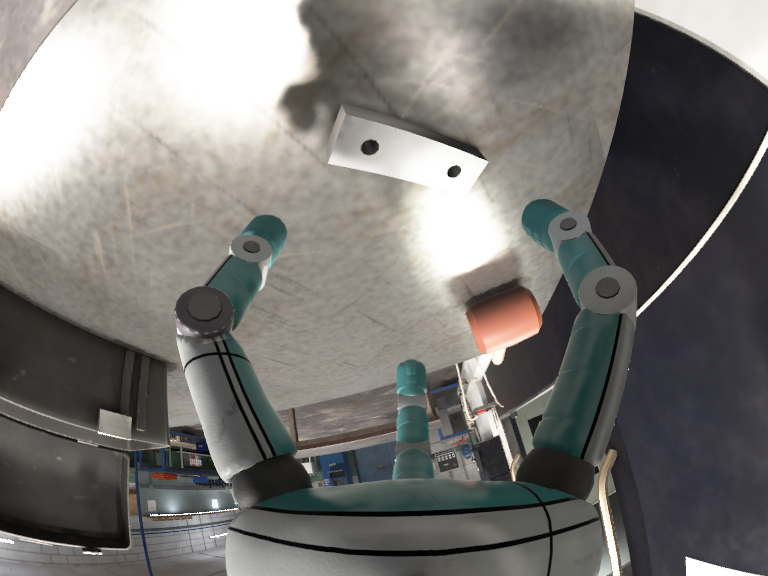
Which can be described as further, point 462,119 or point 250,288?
point 462,119

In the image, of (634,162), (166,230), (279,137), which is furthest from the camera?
(634,162)

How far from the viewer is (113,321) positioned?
24.3 cm

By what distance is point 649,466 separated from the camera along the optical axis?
0.301 metres

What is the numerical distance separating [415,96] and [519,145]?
9.3cm

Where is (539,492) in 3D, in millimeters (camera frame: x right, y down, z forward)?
(24, 31, 34)

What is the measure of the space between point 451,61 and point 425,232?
0.145 m

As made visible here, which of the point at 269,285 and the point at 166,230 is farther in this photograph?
the point at 269,285

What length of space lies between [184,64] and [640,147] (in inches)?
17.49

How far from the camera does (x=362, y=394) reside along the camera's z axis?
3660mm

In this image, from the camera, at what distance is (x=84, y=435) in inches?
10.62

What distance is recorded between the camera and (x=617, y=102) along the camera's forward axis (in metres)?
0.158

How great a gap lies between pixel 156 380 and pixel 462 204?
43.4 cm

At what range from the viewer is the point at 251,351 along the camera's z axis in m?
0.366

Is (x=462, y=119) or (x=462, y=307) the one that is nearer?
(x=462, y=119)

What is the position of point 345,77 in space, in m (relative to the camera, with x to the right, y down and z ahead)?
(-0.021, -0.114, 0.132)

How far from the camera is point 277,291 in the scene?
0.274 meters

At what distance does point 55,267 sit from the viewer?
157mm

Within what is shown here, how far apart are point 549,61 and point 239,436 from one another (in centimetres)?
23.7

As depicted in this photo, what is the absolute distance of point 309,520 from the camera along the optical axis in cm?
3.0

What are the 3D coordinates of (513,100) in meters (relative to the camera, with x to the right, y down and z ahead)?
(0.086, -0.125, 0.158)

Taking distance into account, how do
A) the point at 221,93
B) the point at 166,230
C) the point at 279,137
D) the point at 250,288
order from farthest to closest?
the point at 166,230 > the point at 279,137 > the point at 221,93 > the point at 250,288

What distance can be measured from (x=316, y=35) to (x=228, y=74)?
0.163 ft
